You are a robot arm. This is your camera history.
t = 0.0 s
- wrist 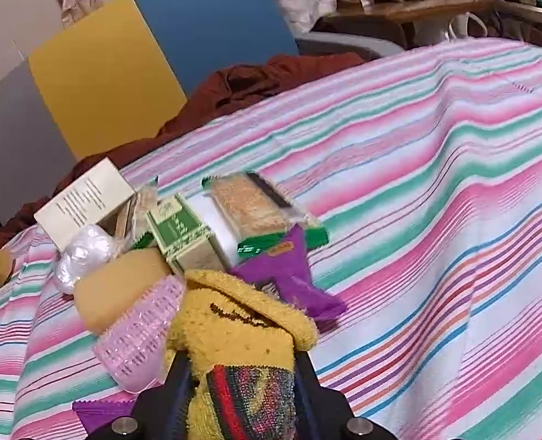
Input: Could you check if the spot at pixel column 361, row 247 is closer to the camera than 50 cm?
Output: yes
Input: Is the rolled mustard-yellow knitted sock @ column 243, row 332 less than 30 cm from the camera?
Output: yes
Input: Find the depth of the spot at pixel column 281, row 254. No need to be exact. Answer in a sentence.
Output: Relative to the camera, the spot at pixel column 281, row 254 sits at a depth of 18 cm.
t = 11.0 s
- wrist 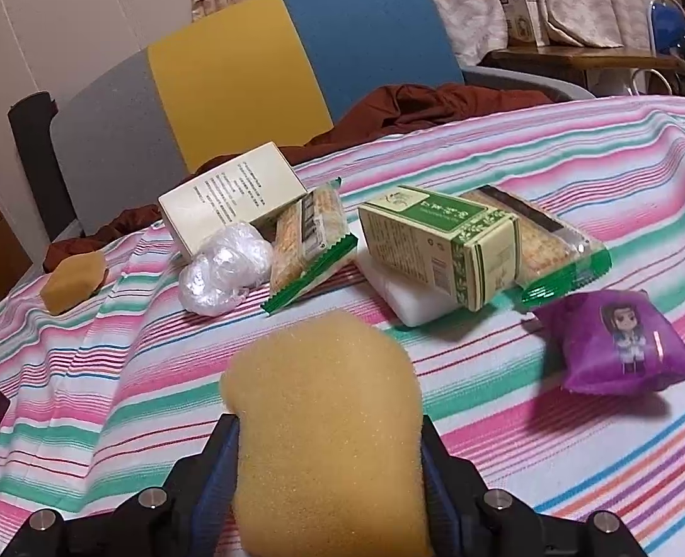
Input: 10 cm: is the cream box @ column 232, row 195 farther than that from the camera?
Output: yes
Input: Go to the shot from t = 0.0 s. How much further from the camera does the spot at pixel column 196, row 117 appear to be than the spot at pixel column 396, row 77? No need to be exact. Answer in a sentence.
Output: With the spot at pixel column 396, row 77 set to zero depth, the spot at pixel column 196, row 117 sits at 17 cm.
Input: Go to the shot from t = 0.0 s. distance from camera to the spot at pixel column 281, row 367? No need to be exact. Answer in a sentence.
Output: The camera is separated from the spot at pixel column 281, row 367 by 10 cm.
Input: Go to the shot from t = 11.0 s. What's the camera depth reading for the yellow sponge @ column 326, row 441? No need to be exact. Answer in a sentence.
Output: Looking through the camera, the yellow sponge @ column 326, row 441 is about 9 cm away.
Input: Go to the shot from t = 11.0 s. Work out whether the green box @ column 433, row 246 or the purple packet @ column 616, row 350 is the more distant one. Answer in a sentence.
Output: Of the green box @ column 433, row 246 and the purple packet @ column 616, row 350, the one with the larger depth is the green box.
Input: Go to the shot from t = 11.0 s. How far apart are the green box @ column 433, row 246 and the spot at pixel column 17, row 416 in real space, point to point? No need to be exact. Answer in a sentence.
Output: distance from the green box @ column 433, row 246 to the spot at pixel column 17, row 416 is roughly 31 cm
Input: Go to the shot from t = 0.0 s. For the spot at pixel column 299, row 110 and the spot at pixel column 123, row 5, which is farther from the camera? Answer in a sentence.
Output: Out of the spot at pixel column 299, row 110 and the spot at pixel column 123, row 5, the one further from the camera is the spot at pixel column 123, row 5.
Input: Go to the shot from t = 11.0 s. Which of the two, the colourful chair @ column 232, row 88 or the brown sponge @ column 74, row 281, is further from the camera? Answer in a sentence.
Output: Out of the colourful chair @ column 232, row 88 and the brown sponge @ column 74, row 281, the one further from the camera is the colourful chair.
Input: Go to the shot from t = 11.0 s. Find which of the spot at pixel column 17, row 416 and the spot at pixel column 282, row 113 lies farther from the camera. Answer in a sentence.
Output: Measured from the camera, the farther of the spot at pixel column 17, row 416 and the spot at pixel column 282, row 113 is the spot at pixel column 282, row 113.
